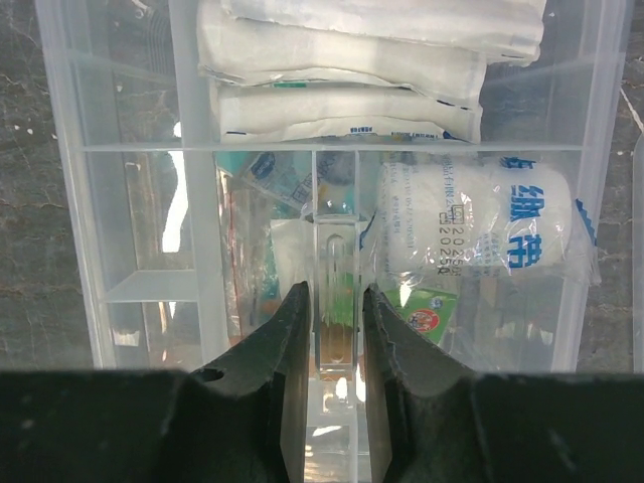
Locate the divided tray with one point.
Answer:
(119, 148)

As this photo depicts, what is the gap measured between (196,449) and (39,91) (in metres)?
0.273

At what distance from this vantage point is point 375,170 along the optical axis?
0.134 m

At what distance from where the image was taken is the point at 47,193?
0.848 feet

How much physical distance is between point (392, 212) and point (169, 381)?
0.100 meters

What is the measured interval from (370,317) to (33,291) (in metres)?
0.248

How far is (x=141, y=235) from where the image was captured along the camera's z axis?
0.267 m

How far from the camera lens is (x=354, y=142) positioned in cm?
13.5

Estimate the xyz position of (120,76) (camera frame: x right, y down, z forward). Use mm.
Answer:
(-111, -90, 243)

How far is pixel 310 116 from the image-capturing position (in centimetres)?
13.2

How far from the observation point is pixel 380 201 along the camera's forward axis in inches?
5.08

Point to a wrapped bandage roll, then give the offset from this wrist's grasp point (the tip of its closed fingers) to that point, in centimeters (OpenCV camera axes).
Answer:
(475, 226), offset (3.9, -2.1, -2.6)

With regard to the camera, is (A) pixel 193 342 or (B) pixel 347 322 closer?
(B) pixel 347 322

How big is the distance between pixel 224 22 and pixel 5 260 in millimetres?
231

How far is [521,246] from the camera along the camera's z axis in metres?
0.122

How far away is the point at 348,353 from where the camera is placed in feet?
0.508

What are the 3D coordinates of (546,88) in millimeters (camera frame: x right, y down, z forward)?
(126, -86, 237)

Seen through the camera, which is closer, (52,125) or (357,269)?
(357,269)

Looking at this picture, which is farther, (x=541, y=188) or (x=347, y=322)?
(x=347, y=322)
